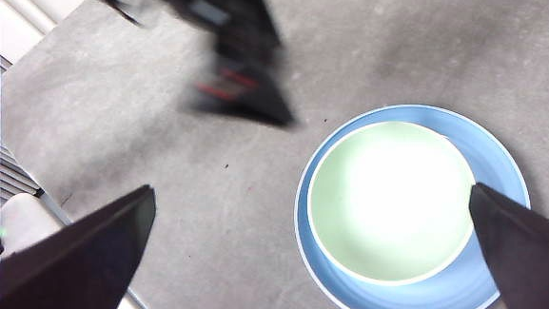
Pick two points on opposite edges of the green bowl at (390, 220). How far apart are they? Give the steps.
Actual size: about 13.0 cm
Edges: (387, 283), (393, 122)
Size in pixels = sqrt((393 - 387)^2 + (283 - 122)^2) = 161 px
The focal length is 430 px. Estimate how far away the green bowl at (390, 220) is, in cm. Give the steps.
Distance = focal length * actual size / size in pixels = 430 * 13.0 / 161 = 34.7 cm
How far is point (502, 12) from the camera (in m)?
0.492
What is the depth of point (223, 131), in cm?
51.2
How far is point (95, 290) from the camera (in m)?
0.095
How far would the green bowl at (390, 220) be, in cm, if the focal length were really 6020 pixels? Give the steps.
Distance = focal length * actual size / size in pixels = 6020 * 13.0 / 161 = 486.1 cm
